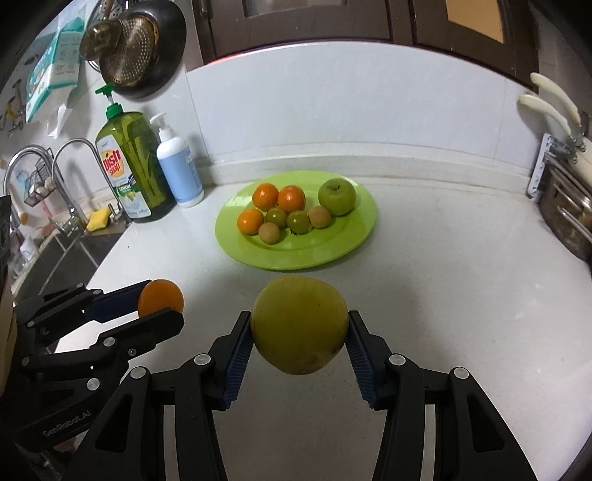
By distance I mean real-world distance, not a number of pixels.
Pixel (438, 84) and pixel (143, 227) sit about 602 millimetres from each other.
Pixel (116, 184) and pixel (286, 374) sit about 431 millimetres from each other.
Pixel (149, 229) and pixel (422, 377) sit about 454 millimetres from each other.
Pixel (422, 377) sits 64 millimetres from the camera.
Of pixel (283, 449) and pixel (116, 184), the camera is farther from pixel (116, 184).
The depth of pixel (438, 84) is 245 millimetres.
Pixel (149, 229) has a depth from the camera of 365 millimetres.
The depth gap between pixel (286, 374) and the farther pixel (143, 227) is 202 millimetres.
